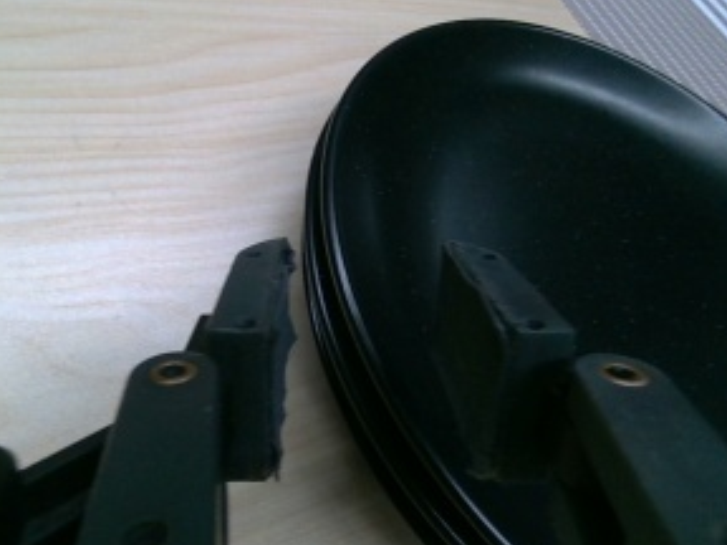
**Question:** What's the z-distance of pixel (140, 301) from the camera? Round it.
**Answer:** 16 centimetres

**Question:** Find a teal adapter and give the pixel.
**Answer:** Teal adapter not found

